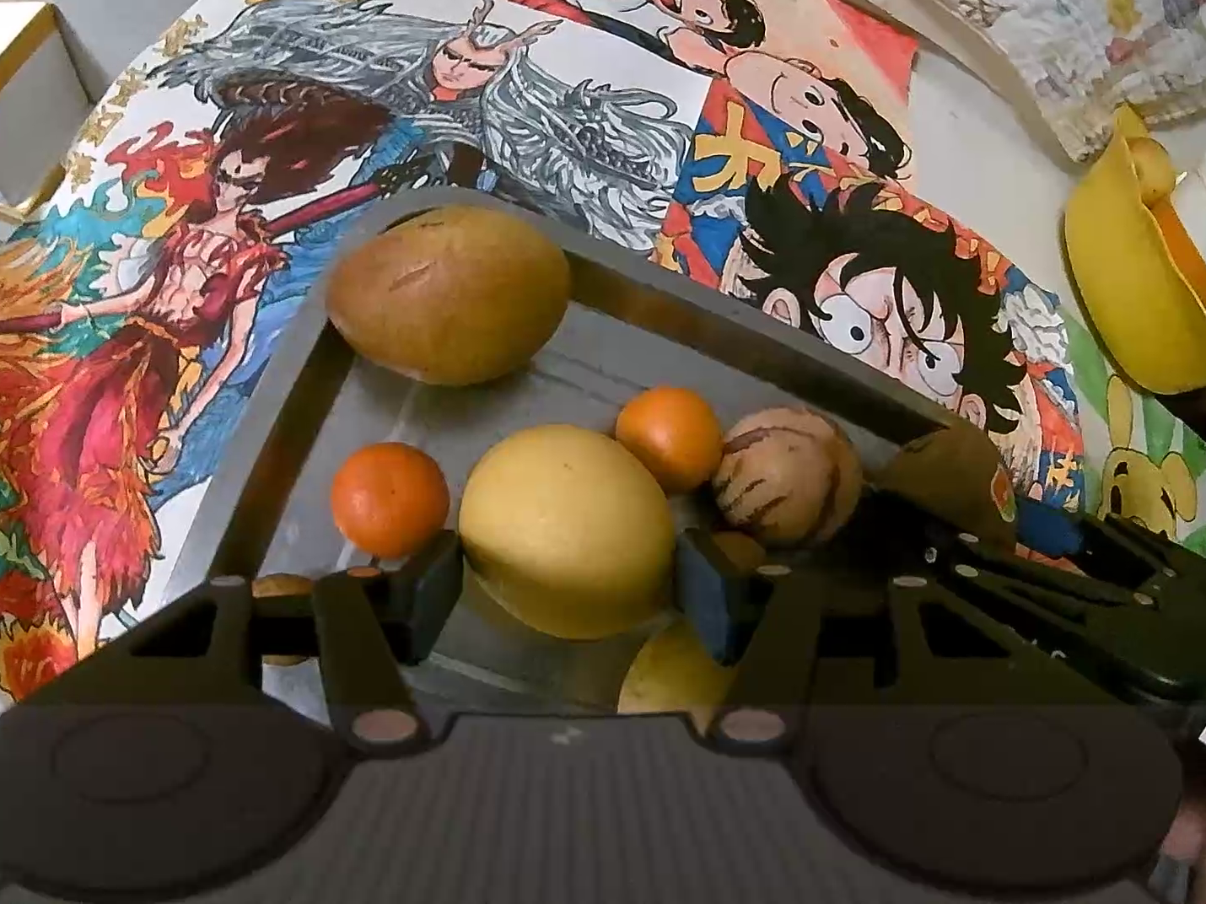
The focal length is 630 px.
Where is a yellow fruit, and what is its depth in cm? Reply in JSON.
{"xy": [564, 524], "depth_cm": 13.7}
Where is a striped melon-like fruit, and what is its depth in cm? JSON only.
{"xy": [789, 476], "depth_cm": 18.0}
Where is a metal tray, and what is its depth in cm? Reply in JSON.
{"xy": [639, 327], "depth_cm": 22.9}
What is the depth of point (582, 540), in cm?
13.6
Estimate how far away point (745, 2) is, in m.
0.333
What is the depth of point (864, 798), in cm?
4.4
